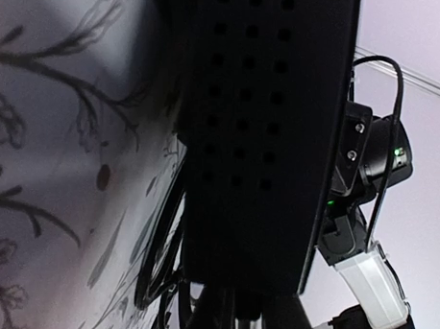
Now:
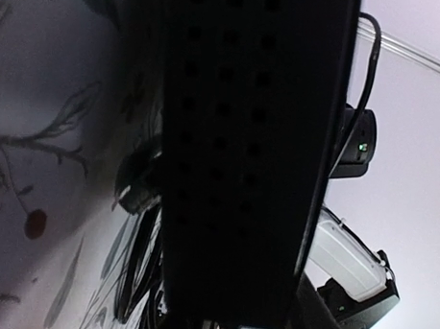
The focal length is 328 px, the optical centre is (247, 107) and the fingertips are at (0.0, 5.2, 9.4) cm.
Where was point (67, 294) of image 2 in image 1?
[107, 262]
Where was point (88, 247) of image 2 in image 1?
[127, 223]
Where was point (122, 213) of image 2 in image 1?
[151, 202]
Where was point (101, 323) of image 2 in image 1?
[122, 313]
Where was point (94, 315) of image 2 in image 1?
[119, 299]
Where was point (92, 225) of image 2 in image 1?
[132, 202]
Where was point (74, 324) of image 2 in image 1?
[105, 298]
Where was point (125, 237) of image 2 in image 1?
[150, 228]
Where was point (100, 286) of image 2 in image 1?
[128, 270]
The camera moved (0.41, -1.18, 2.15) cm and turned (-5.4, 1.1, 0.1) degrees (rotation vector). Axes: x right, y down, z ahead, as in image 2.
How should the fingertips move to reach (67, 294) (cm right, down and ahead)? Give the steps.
Same point in image 1: (107, 262)
Lens distortion: too large to triangulate
Depth by eye ≈ 7.5 cm
Right of the camera ≈ -5.3 cm
Down from the camera ≈ 5.5 cm
From the fingertips = (right, down, depth) - fingertips = (-5.3, 5.5, 7.5) - (0.0, 5.2, 9.4) = (-5.3, 0.3, -1.9) cm
Between the fingers? no
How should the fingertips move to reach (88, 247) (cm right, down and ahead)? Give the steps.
Same point in image 1: (127, 223)
Lens distortion: too large to triangulate
Depth by eye ≈ 8.5 cm
Right of the camera ≈ -4.8 cm
Down from the camera ≈ 4.3 cm
From the fingertips = (right, down, depth) - fingertips = (-4.8, 4.3, 8.5) - (0.0, 5.2, 9.4) = (-4.8, -0.9, -0.9) cm
Between the fingers? maybe
